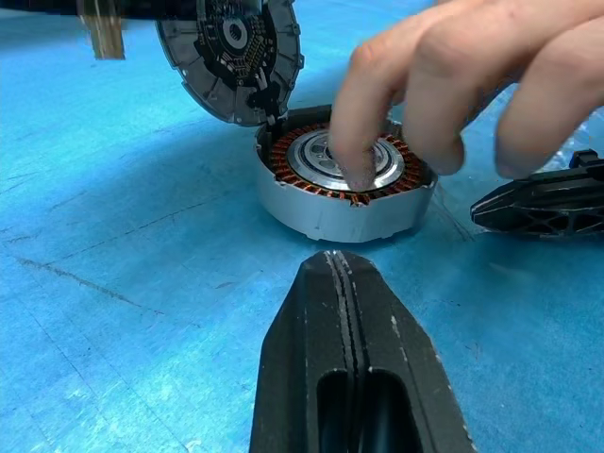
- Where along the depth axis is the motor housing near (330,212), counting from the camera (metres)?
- 0.167m
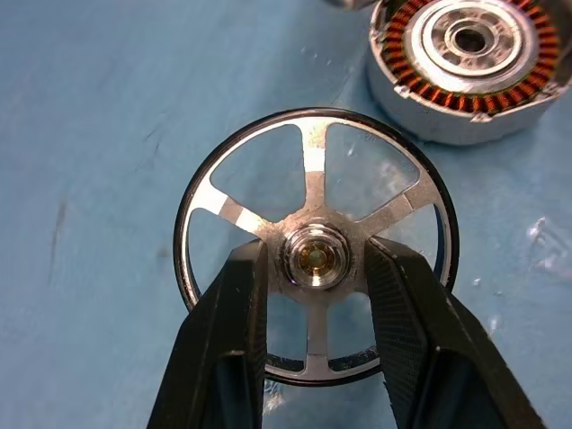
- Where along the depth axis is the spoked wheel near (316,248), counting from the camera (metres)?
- 0.100m
